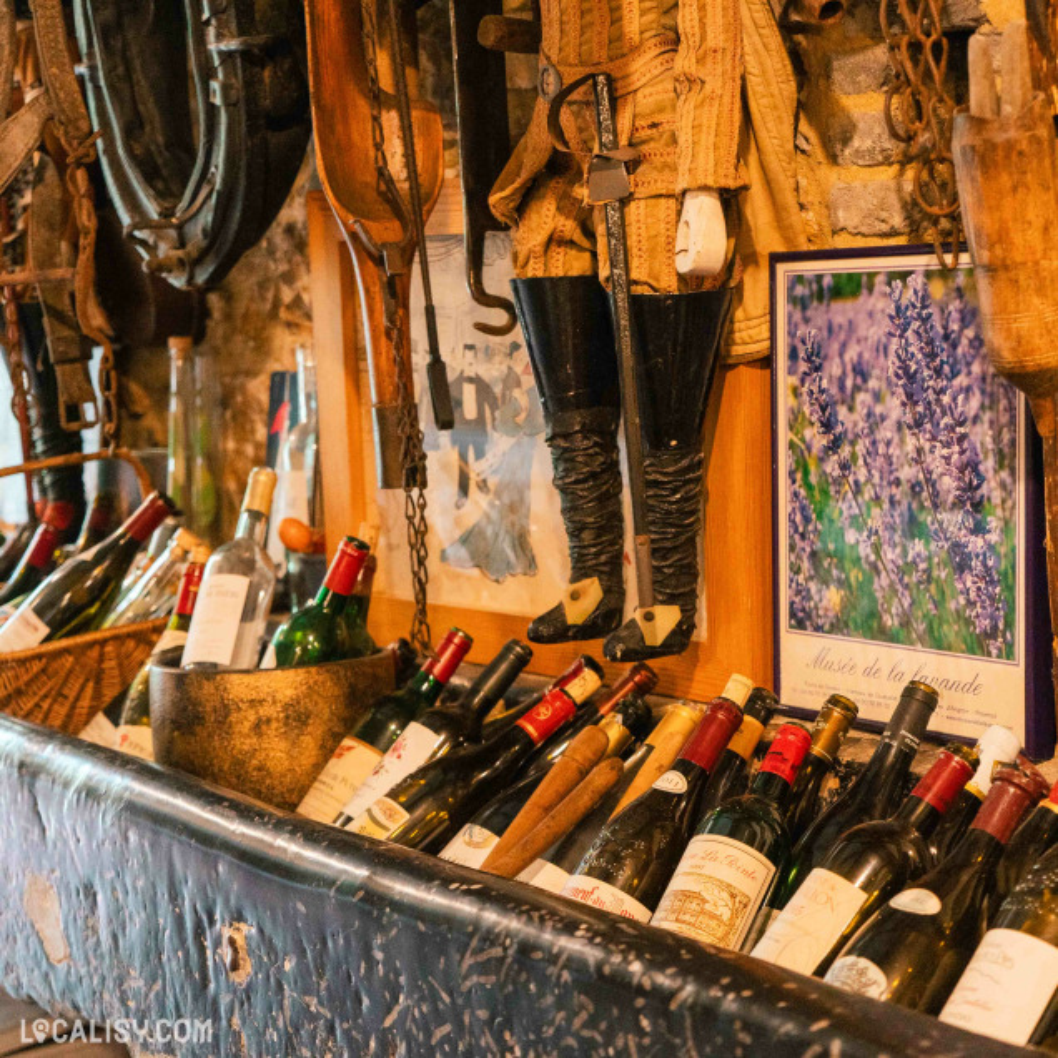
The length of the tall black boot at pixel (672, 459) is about 0.4 m.
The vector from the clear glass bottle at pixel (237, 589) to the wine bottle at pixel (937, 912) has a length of 0.9 m.
